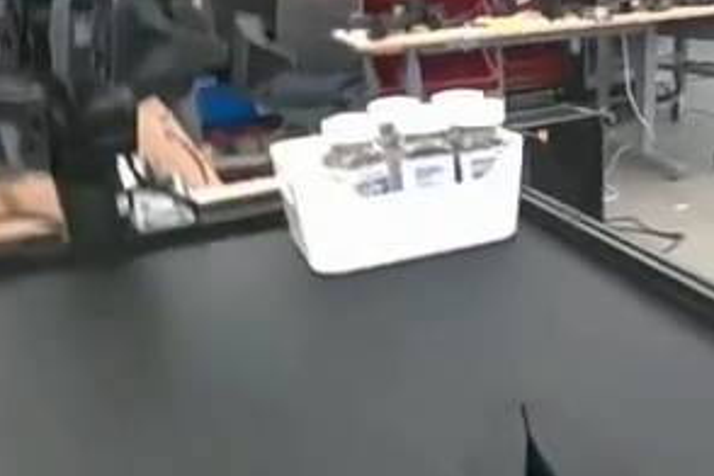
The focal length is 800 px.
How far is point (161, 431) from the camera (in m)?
0.429
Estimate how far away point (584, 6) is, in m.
3.907
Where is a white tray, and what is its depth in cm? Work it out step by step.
Location: (355, 231)
Edges: (286, 206), (519, 200)
Apparent size = sqrt((519 - 286)^2 + (206 - 200)^2) = 233 px
True size: about 19.2 cm
Distance = focal length * true size / apparent size = 800 * 19.2 / 233 = 65.9 cm
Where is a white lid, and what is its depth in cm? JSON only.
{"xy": [350, 125], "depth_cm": 62.0}
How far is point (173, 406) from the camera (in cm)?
45.3
